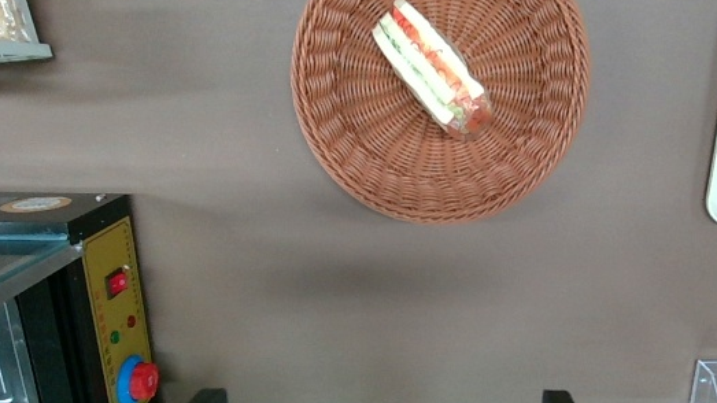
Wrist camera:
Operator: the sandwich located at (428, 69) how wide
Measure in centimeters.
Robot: 5.2 cm
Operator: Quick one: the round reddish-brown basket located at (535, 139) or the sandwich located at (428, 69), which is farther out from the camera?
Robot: The round reddish-brown basket
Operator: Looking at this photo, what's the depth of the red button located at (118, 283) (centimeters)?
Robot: 57.1 cm
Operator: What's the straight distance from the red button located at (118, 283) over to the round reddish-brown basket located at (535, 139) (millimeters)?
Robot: 474 mm
